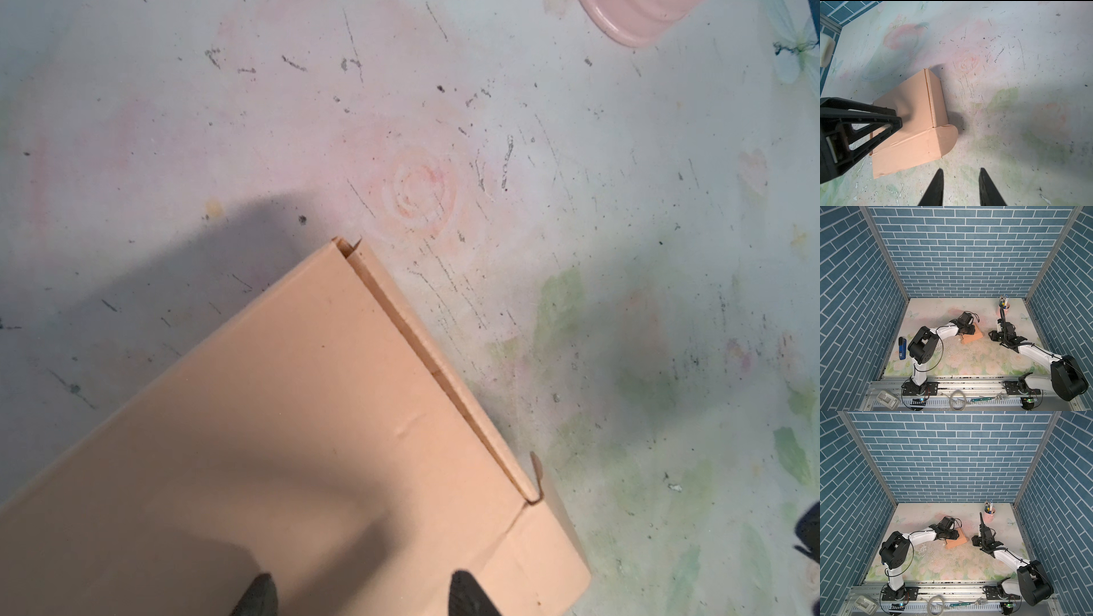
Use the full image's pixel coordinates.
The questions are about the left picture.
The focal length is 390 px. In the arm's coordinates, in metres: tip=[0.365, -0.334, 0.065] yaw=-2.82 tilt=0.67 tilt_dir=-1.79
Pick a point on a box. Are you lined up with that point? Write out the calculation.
Box: pixel (270, 436)
Where the gripper would land if lowered vertically: (341, 573)
Offset right in the picture ≈ -0.019 m
Offset up in the picture ≈ 0.034 m
Picture right, in the arm's axes = (cos(yaw), sin(yaw)) = (cos(-2.82), sin(-2.82)) = (-0.949, -0.316)
Picture up, in the arm's axes = (-sin(yaw), cos(yaw)) = (0.316, -0.949)
Move = offset right × picture right + offset up × picture up = -0.019 × (-0.949, -0.316) + 0.034 × (0.316, -0.949) = (0.029, -0.026) m
Goal = tip + move = (0.365, -0.334) + (0.029, -0.026) = (0.394, -0.360) m
Distance to move = √(0.029² + (-0.026)²) = 0.039 m
Lined up (within 0.02 m)? 0.039 ≥ 0.02, so no
